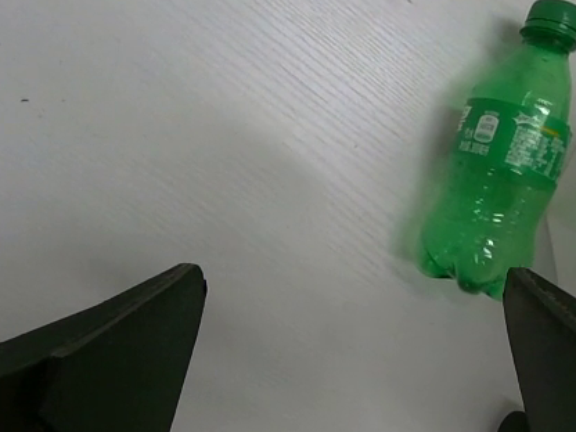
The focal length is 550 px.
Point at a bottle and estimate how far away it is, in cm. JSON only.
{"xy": [511, 141], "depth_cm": 26.8}
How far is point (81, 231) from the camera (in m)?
0.27
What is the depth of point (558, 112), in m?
0.27
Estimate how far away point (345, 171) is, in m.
0.30
